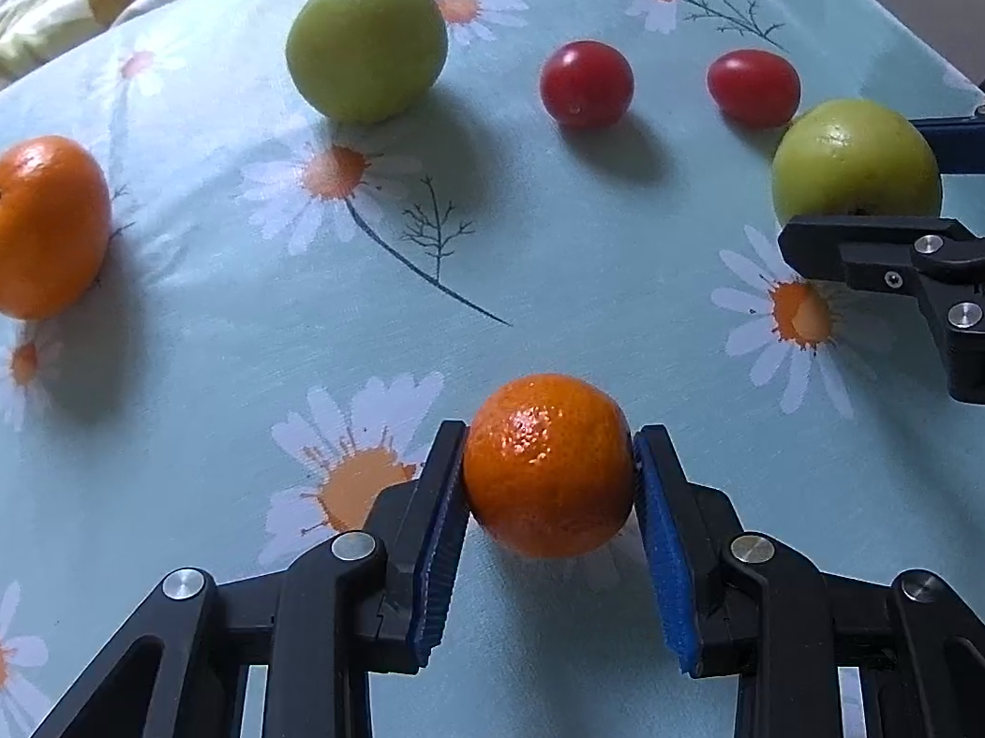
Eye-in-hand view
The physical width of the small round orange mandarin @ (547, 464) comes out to 1.2 inches.
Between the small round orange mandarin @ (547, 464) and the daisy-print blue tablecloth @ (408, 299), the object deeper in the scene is the daisy-print blue tablecloth.
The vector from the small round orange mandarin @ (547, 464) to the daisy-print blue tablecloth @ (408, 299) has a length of 3.0 inches.
